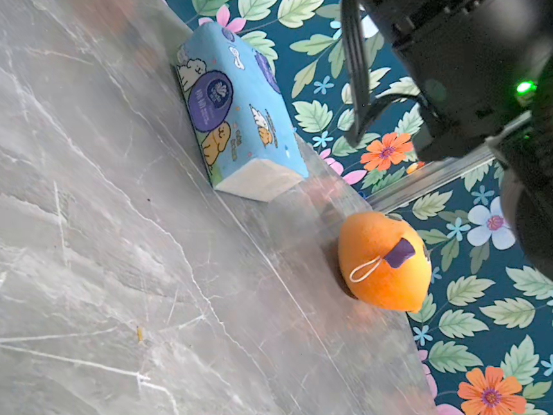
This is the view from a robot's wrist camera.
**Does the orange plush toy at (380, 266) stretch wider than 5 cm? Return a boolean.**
true

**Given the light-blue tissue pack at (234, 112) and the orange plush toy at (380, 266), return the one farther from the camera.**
the orange plush toy

